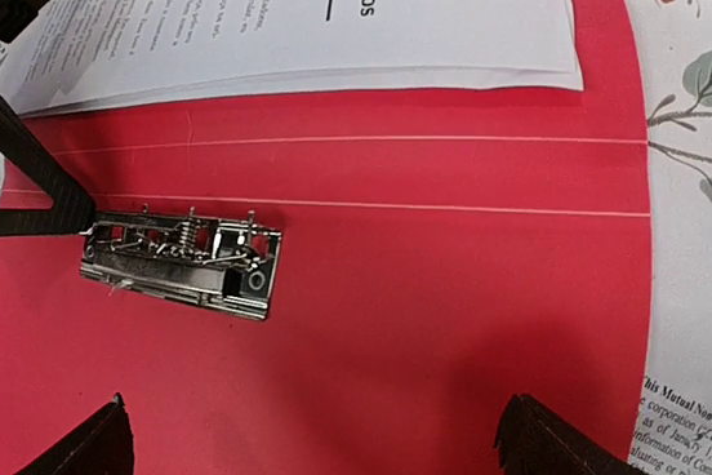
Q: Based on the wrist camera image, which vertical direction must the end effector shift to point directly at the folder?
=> up
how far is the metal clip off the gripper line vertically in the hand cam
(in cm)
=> up by 0.7cm
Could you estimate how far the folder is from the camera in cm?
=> 11.3cm
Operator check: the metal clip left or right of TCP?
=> left
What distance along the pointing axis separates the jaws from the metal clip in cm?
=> 5.9cm
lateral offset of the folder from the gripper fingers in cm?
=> right by 2.6cm
